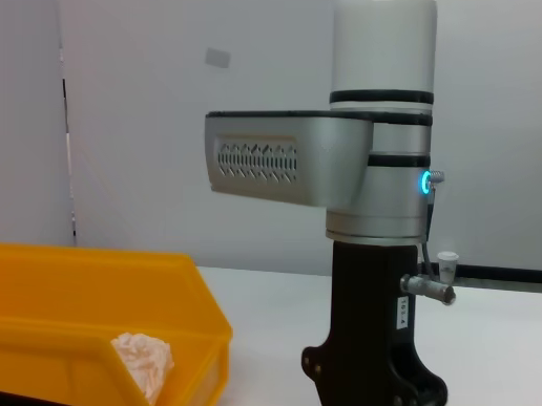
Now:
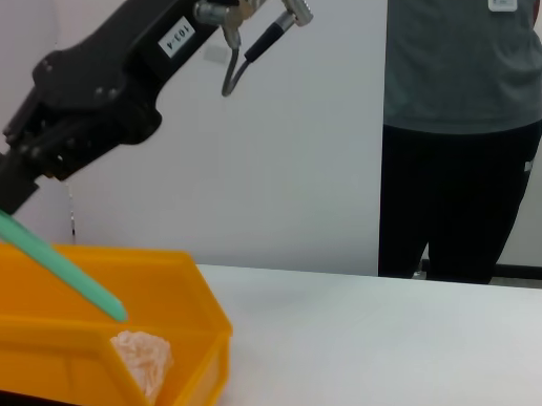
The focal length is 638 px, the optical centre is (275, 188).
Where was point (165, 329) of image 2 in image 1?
[165, 332]
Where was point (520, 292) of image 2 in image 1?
[519, 296]
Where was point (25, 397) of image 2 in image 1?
[27, 399]
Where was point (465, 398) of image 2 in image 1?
[464, 401]
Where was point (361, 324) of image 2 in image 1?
hidden
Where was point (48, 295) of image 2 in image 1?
[49, 297]
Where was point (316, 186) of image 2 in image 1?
hidden
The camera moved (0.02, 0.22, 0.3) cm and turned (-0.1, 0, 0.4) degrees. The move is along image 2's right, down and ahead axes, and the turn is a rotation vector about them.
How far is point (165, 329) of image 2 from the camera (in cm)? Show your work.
In image 1: (165, 332)
Lens distortion: small
With the camera's turn undone = (165, 332) rotated by (0.1, 0, -0.4) degrees = (166, 332)
Parallax in y = 332 - 329 = 3 px, too small to triangulate
Depth by eye ≈ 49.1 cm
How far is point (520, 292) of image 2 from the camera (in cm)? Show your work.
In image 1: (519, 296)
Lens distortion: small
With the camera's turn undone = (519, 296) rotated by (0.1, 0, -0.4) degrees = (520, 293)
Parallax in y = 293 - 292 = 1 px, too small to triangulate
Depth by eye ≈ 71.0 cm
